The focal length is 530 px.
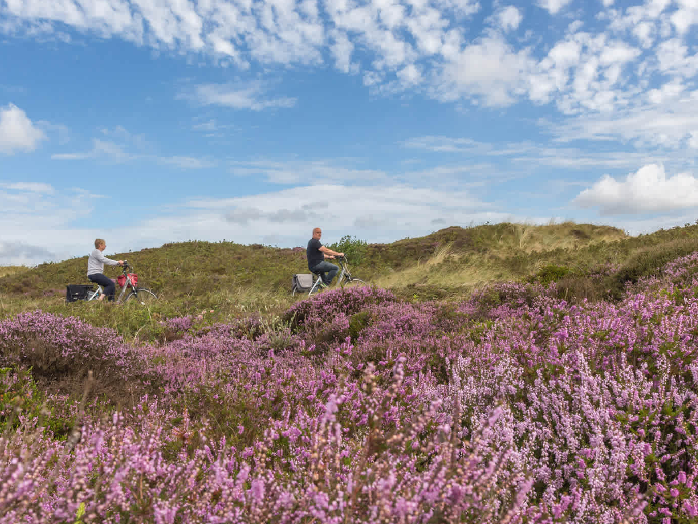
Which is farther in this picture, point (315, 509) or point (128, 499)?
point (128, 499)

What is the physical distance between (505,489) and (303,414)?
1793mm

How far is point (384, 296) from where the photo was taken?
9453mm

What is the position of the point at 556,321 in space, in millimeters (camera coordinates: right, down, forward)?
(2186, 626, 5755)

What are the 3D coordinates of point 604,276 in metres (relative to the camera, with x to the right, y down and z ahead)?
(4.77, 0.27, 10.22)

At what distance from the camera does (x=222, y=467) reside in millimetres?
2471

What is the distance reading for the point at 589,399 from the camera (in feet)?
11.3

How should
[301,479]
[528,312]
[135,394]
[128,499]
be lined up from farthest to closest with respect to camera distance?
1. [528,312]
2. [135,394]
3. [301,479]
4. [128,499]

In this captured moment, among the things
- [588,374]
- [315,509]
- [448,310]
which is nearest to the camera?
[315,509]

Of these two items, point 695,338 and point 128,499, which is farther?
point 695,338

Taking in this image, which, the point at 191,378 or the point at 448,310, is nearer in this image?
the point at 191,378

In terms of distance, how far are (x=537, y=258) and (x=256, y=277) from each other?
12432 millimetres

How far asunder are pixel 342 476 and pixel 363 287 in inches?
304

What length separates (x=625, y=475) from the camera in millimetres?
2787

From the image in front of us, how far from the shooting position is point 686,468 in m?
3.06

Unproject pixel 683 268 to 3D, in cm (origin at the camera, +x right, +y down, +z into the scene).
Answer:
(509, 9, 837)

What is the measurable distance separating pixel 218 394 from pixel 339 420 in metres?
1.36

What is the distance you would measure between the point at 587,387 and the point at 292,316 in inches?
242

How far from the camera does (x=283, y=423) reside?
3640 millimetres

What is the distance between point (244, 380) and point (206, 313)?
732 cm

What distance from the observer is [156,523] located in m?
1.68

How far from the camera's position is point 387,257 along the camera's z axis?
27.8 metres

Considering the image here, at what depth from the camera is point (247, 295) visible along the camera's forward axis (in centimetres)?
1561
